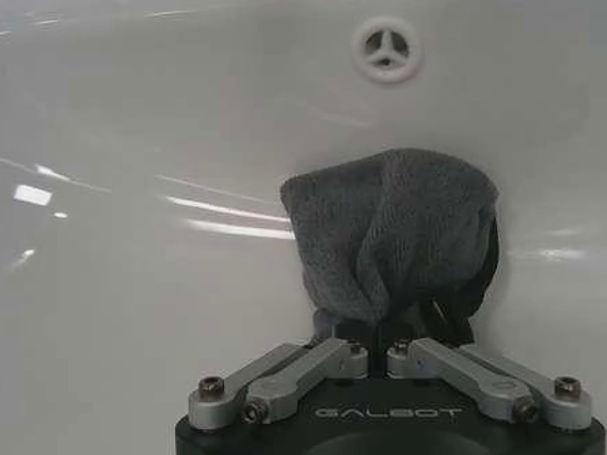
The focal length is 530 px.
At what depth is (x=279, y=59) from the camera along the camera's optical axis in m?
0.225

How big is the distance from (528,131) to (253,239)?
0.456ft

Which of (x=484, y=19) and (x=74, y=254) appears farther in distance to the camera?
(x=74, y=254)

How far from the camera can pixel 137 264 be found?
28.6 cm

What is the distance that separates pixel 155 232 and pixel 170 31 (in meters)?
0.104

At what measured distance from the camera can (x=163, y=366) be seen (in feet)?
0.867

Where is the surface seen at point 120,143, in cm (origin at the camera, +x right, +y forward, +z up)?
(-9.3, 27.5, 4.3)

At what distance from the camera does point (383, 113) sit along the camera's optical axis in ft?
0.730

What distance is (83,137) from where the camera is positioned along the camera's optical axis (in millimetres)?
279

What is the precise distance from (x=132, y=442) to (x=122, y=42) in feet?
0.598

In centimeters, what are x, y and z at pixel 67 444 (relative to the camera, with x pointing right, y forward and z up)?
(-11.0, 25.9, -10.2)

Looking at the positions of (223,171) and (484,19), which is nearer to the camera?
(484,19)

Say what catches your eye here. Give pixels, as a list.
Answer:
- dark grey towel [391, 227]

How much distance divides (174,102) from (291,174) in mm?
65

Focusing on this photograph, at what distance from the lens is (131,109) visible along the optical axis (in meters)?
0.263

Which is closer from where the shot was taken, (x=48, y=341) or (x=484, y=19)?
(x=484, y=19)

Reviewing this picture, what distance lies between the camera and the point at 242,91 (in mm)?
239

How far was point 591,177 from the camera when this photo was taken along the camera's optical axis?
20.6 centimetres
